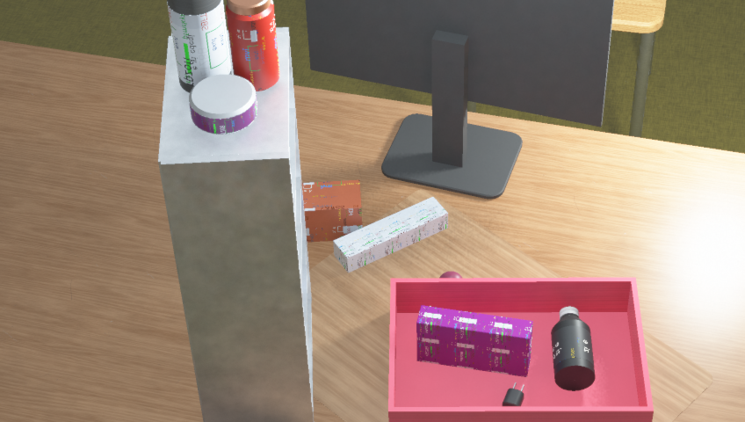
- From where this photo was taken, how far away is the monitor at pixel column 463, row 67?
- About 253 centimeters.
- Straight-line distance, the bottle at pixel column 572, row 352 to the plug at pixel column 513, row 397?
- About 11 centimeters.
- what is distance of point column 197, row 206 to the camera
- About 197 centimeters.
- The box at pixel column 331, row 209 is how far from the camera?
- About 253 centimeters.
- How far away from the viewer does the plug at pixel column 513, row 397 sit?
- About 230 centimeters.
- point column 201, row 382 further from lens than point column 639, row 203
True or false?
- False.
